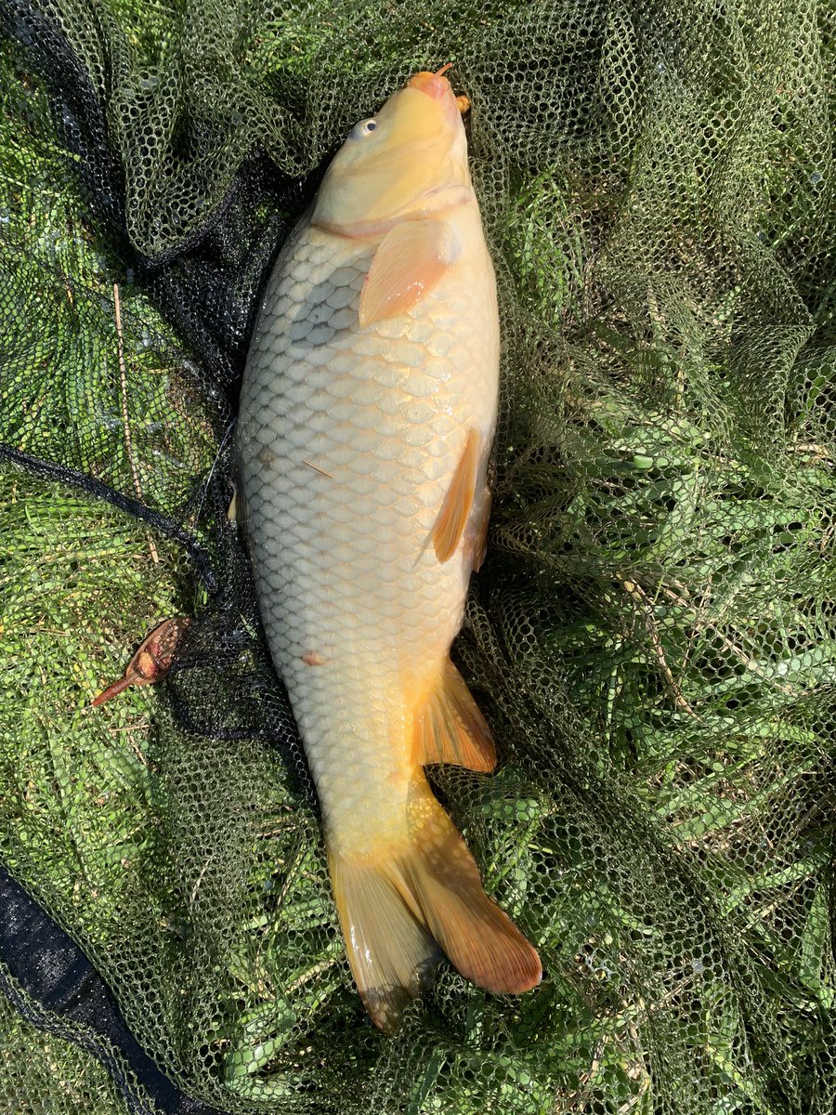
### Compute the depth of the fish at (384, 529) in camera coordinates. [mm]
around 409 millimeters

### Distance of the twig at (124, 409) from the lens, in mm?
around 465 millimeters

### Give me the depth of the spot at pixel (498, 90). [mm]
around 429 millimeters

### Camera distance of the spot at pixel (726, 35), in mm?
around 405 millimeters

### Next, the distance between the fish at (384, 529) and the spot at pixel (726, 35). [mm]
around 275 millimeters

